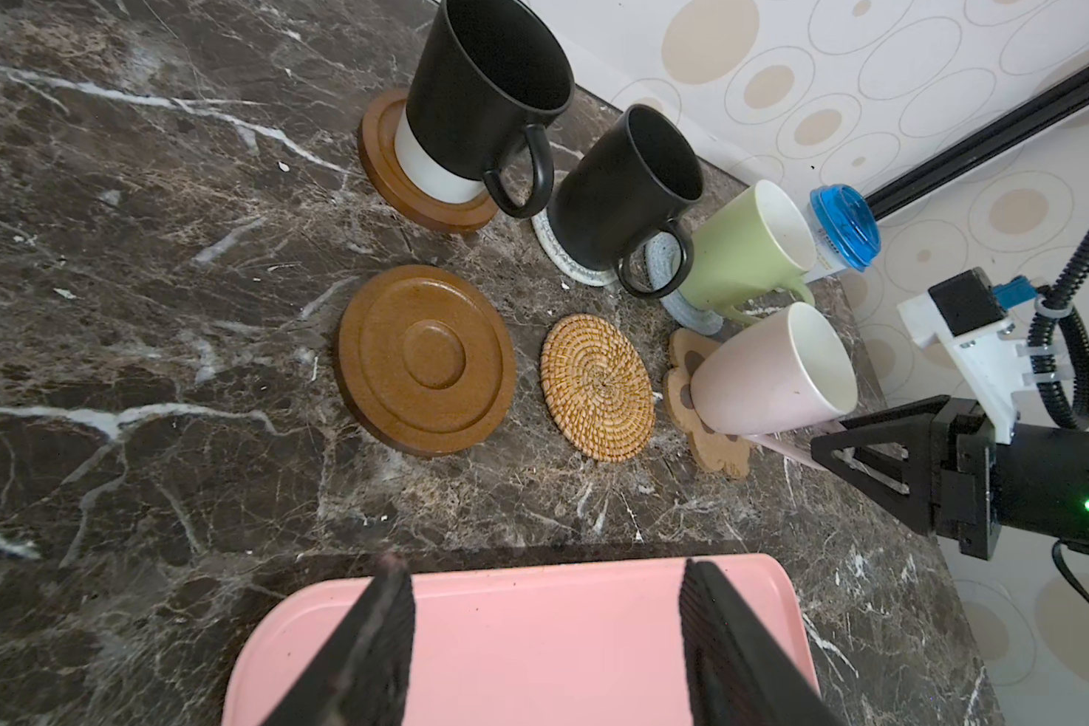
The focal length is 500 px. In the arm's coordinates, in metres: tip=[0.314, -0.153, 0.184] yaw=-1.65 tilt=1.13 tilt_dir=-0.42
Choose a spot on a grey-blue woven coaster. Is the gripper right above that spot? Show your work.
Grey-blue woven coaster: at (688, 312)
Going straight down, the gripper lands at: (310, 627)
Error right in the picture ≈ 0.281 m
Error up in the picture ≈ 0.240 m
Picture right, in the arm's axes = (cos(yaw), sin(yaw)) = (cos(-1.65), sin(-1.65)) = (-0.079, -0.997)
Picture up, in the arm's axes = (-sin(yaw), cos(yaw)) = (0.997, -0.079)
Move = error right · picture right + error up · picture up = 0.281 · (-0.079, -0.997) + 0.240 · (0.997, -0.079) = (0.217, -0.299) m
Target = tip + move = (0.314, -0.153) + (0.217, -0.299) = (0.531, -0.452) m
Length of the move = √(0.217² + (-0.299)²) = 0.369 m
Lined up (within 0.02 m)? 0.369 ≥ 0.02, so no
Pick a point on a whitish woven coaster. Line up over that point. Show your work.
Whitish woven coaster: at (557, 257)
Going straight down, the gripper lands at: (310, 627)
Error right in the picture ≈ 0.131 m
Error up in the picture ≈ 0.237 m
Picture right, in the arm's axes = (cos(yaw), sin(yaw)) = (cos(-1.65), sin(-1.65)) = (-0.079, -0.997)
Picture up, in the arm's axes = (-sin(yaw), cos(yaw)) = (0.997, -0.079)
Move = error right · picture right + error up · picture up = 0.131 · (-0.079, -0.997) + 0.237 · (0.997, -0.079) = (0.226, -0.149) m
Target = tip + move = (0.314, -0.153) + (0.226, -0.149) = (0.540, -0.302) m
Length of the move = √(0.226² + (-0.149)²) = 0.271 m
Lined up already (within 0.02 m)? 0.271 ≥ 0.02, so no
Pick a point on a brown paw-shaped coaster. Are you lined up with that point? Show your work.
Brown paw-shaped coaster: at (714, 439)
Going straight down, the gripper lands at: (310, 627)
Error right in the picture ≈ 0.291 m
Error up in the picture ≈ 0.128 m
Picture right, in the arm's axes = (cos(yaw), sin(yaw)) = (cos(-1.65), sin(-1.65)) = (-0.079, -0.997)
Picture up, in the arm's axes = (-sin(yaw), cos(yaw)) = (0.997, -0.079)
Move = error right · picture right + error up · picture up = 0.291 · (-0.079, -0.997) + 0.128 · (0.997, -0.079) = (0.105, -0.300) m
Target = tip + move = (0.314, -0.153) + (0.105, -0.300) = (0.419, -0.453) m
Length of the move = √(0.105² + (-0.300)²) = 0.318 m
Lined up (within 0.02 m)? 0.318 ≥ 0.02, so no
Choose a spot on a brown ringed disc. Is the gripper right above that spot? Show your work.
Brown ringed disc: at (381, 157)
Going straight down, the gripper lands at: (310, 627)
Error right in the picture ≈ -0.015 m, ignoring height (the point only appears right of the landing spot because of the viewpoint)
Error up in the picture ≈ 0.248 m
Picture right, in the arm's axes = (cos(yaw), sin(yaw)) = (cos(-1.65), sin(-1.65)) = (-0.079, -0.997)
Picture up, in the arm's axes = (-sin(yaw), cos(yaw)) = (0.997, -0.079)
Move = error right · picture right + error up · picture up = -0.015 · (-0.079, -0.997) + 0.248 · (0.997, -0.079) = (0.248, -0.005) m
Target = tip + move = (0.314, -0.153) + (0.248, -0.005) = (0.562, -0.158) m
Length of the move = √(0.248² + (-0.005)²) = 0.248 m
Lined up (within 0.02 m)? 0.248 ≥ 0.02, so no
